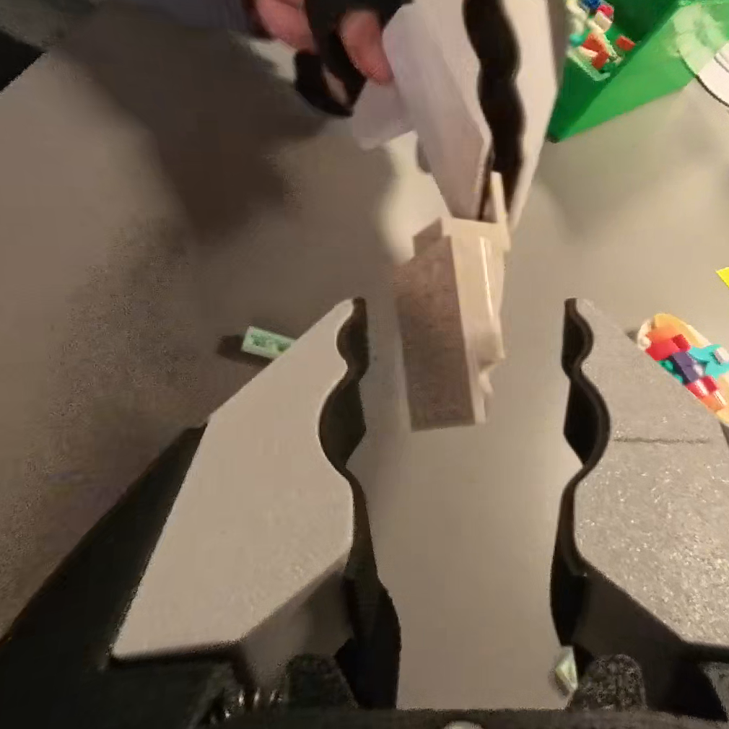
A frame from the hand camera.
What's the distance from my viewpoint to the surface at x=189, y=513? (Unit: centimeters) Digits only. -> 8.5
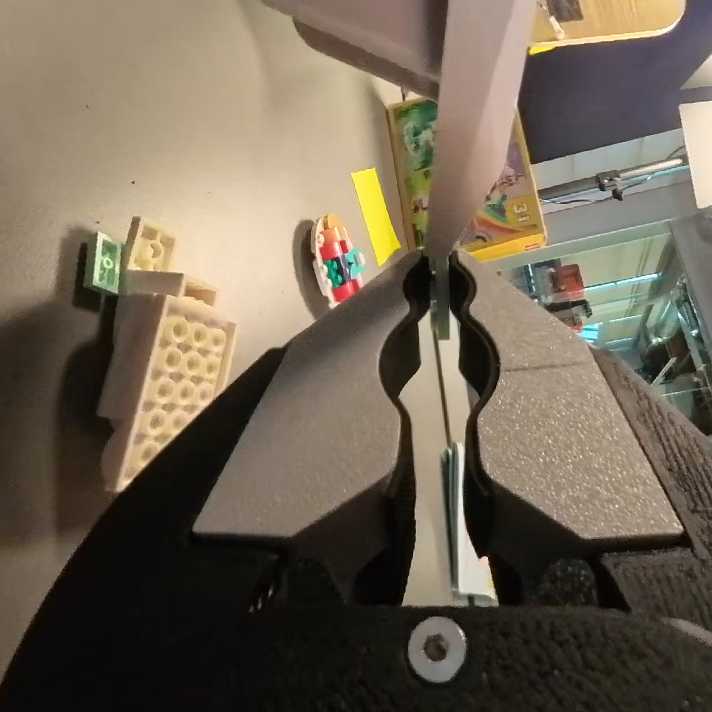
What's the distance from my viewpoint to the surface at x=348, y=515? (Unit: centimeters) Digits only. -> 7.2
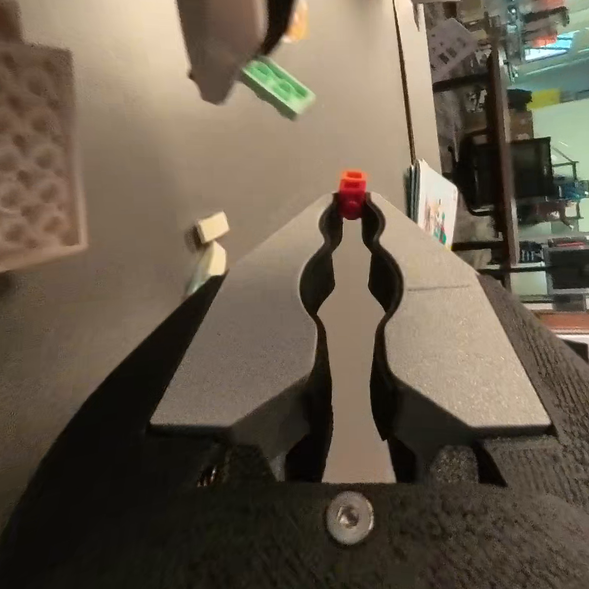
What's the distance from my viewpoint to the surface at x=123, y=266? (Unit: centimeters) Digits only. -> 13.9
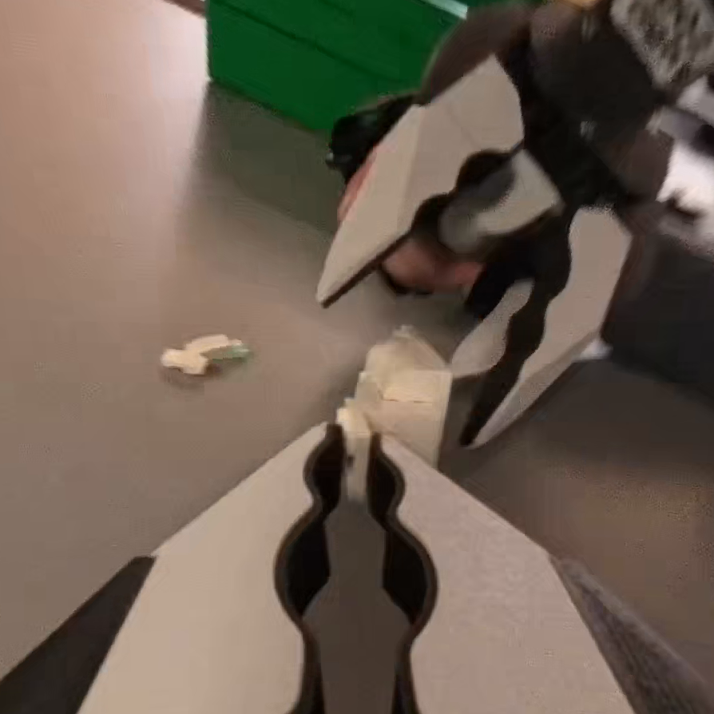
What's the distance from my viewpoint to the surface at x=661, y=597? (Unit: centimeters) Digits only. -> 23.1
